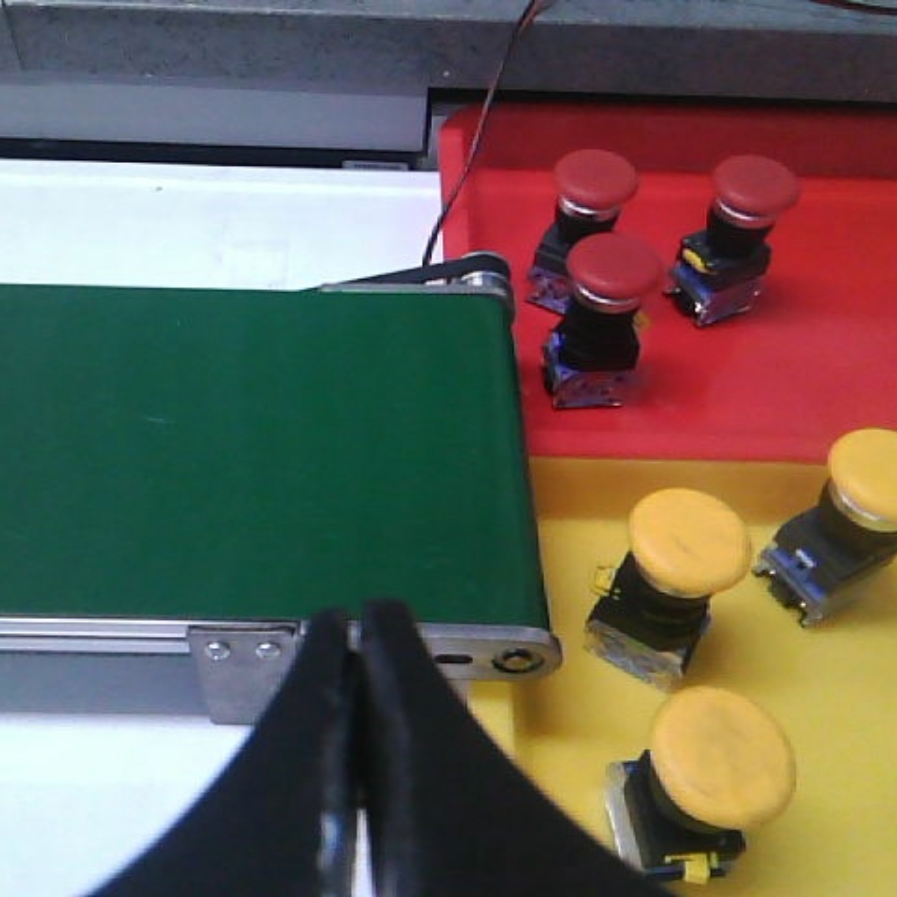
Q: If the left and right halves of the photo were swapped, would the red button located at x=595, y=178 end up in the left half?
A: yes
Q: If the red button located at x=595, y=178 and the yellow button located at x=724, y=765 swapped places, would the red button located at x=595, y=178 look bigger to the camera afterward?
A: yes
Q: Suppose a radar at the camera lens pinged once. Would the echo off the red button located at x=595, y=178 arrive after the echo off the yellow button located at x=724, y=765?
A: yes
